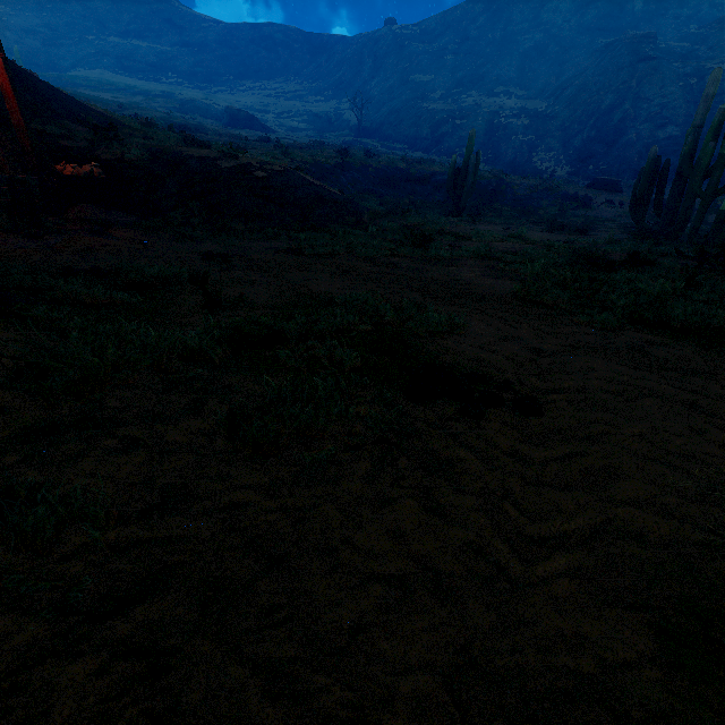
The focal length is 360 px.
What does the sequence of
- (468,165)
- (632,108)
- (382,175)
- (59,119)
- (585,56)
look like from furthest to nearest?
1. (585,56)
2. (632,108)
3. (382,175)
4. (468,165)
5. (59,119)

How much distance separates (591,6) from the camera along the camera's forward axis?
59.4 meters

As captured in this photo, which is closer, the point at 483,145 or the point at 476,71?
the point at 483,145

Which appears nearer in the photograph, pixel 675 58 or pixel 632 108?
pixel 632 108

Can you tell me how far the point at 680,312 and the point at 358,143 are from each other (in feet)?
155

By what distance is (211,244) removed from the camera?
8.82 metres

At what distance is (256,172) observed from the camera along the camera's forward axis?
12.1m

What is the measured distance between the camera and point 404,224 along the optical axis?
1384 centimetres

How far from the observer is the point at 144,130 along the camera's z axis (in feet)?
48.4

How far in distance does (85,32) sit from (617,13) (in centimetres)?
10300

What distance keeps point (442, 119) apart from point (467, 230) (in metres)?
47.4

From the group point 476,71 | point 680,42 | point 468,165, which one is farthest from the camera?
point 476,71

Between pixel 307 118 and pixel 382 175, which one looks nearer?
pixel 382 175

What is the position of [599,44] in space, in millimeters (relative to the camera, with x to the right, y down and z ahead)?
(34289, -45910, 52375)

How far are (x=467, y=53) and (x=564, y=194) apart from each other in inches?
2281

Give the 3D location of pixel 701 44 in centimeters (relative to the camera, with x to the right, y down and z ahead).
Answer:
(4264, -3994, 4556)

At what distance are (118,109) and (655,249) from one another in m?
45.4

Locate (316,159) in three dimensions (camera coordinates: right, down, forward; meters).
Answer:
(-2.98, -13.21, 23.55)

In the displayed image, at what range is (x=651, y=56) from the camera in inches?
1703

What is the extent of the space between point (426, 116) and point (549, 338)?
6036cm

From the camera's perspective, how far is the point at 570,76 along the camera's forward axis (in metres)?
51.3

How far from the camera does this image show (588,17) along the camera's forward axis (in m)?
58.6

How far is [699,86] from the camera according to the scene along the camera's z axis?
38.5 meters
